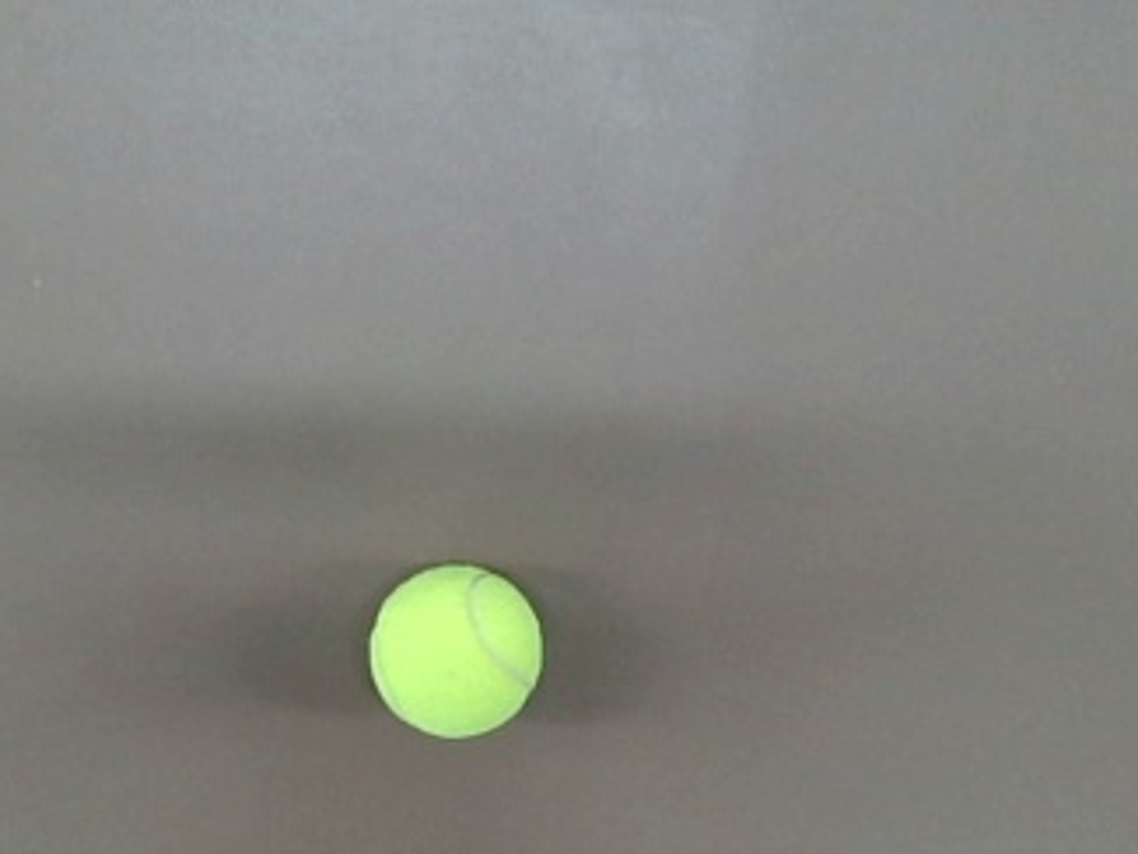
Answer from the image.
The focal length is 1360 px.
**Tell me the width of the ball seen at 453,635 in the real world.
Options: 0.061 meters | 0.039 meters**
0.061 meters

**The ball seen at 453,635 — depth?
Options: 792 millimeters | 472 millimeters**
472 millimeters

